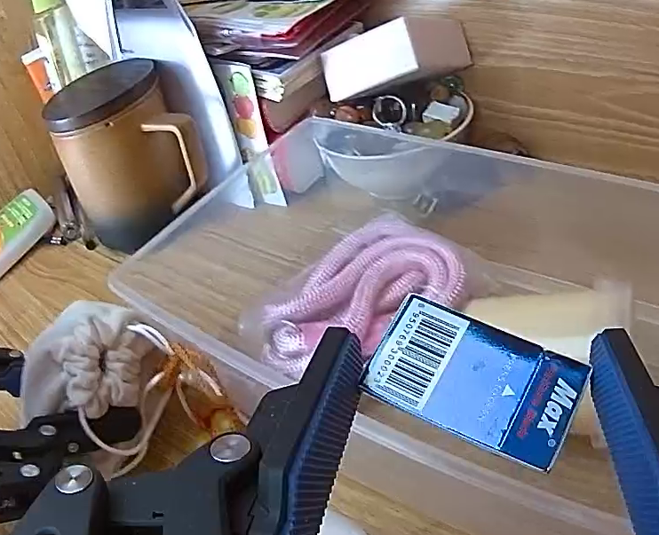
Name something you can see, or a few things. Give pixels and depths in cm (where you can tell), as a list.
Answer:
- blue box (480, 386): 11.5 cm
- clear plastic bin (658, 239)

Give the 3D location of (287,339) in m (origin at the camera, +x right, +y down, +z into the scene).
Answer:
(-0.021, 0.035, 0.266)

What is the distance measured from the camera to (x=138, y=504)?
0.262 feet

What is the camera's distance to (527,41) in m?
0.32

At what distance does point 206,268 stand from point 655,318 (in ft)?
0.79

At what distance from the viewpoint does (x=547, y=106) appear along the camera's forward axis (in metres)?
0.34

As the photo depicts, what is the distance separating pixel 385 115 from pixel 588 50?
13.8cm

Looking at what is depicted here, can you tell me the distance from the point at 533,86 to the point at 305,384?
310 mm

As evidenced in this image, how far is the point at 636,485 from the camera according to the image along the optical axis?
7.5 centimetres

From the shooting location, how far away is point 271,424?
93 millimetres

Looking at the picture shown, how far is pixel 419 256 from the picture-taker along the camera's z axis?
11.28 inches

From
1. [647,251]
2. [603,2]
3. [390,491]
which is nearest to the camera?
[390,491]

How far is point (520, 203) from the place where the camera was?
268mm

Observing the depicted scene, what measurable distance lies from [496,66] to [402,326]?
28.3 centimetres

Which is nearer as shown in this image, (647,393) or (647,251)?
(647,393)

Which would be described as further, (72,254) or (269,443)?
(72,254)

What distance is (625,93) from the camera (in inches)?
11.85

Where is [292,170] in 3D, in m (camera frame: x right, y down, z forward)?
(-0.024, -0.058, 0.335)
